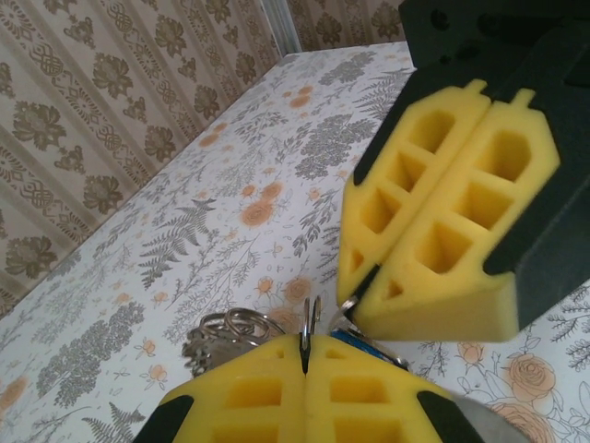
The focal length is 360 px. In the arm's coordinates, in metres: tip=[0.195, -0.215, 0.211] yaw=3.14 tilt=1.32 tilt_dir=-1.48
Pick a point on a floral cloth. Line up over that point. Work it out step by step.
Floral cloth: at (234, 226)
Going straight down, the gripper lands: below the picture
Offset right in the picture ≈ -0.152 m
Offset up in the picture ≈ 0.295 m
Picture right, in the arm's axes = (cos(yaw), sin(yaw)) = (cos(3.14), sin(3.14)) = (-1.000, 0.002)
Picture up, in the arm's axes = (-sin(yaw), cos(yaw)) = (-0.002, -1.000)
Move = offset right · picture right + offset up · picture up = -0.152 · (-1.000, 0.002) + 0.295 · (-0.002, -1.000) = (0.151, -0.295) m
Goal = tip + move = (0.195, -0.215) + (0.151, -0.295) = (0.346, -0.510) m
Length of the move = √(0.151² + (-0.295)²) = 0.331 m
Lined up already (within 0.02 m)? 0.331 ≥ 0.02, so no
